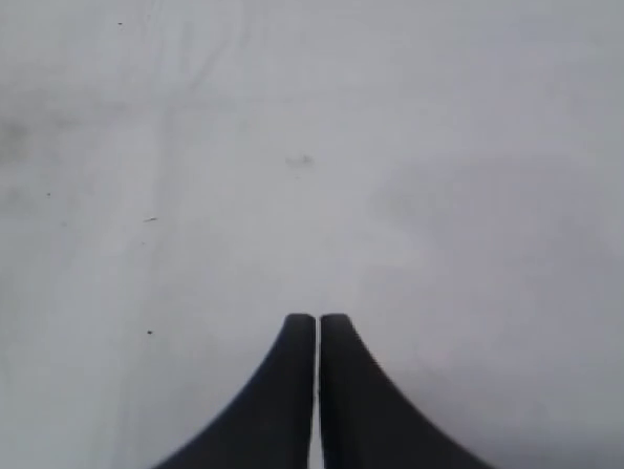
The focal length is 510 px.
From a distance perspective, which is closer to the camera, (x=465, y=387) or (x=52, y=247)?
(x=465, y=387)

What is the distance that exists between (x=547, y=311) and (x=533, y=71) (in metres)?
0.129

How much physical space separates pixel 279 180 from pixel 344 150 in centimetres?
3.3

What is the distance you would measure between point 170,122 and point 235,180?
0.050 metres

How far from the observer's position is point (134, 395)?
178mm

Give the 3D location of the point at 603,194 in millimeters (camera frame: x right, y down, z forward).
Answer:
(122, -17, 213)

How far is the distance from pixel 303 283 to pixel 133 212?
3.14 inches

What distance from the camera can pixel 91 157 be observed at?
9.25 inches

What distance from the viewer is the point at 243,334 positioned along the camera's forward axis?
0.188m

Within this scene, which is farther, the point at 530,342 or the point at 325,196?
the point at 325,196

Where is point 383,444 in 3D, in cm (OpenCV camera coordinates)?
(0.9, 2.8, 7.0)

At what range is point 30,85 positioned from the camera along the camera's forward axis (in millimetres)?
261

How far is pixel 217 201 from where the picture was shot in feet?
0.718

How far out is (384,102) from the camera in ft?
0.808

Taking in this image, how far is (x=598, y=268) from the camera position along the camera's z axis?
0.196 meters

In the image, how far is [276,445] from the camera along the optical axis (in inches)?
2.72

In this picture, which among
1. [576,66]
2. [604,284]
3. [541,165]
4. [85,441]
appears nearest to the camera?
[85,441]

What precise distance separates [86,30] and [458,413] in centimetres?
26.7

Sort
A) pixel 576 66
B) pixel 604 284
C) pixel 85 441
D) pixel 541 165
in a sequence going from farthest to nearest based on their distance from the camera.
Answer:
pixel 576 66
pixel 541 165
pixel 604 284
pixel 85 441

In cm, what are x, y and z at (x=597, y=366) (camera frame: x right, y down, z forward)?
(9.7, 4.5, 17.7)

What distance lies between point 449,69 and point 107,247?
0.182 meters

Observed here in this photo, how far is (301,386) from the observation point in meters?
0.086

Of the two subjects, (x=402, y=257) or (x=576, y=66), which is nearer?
(x=402, y=257)
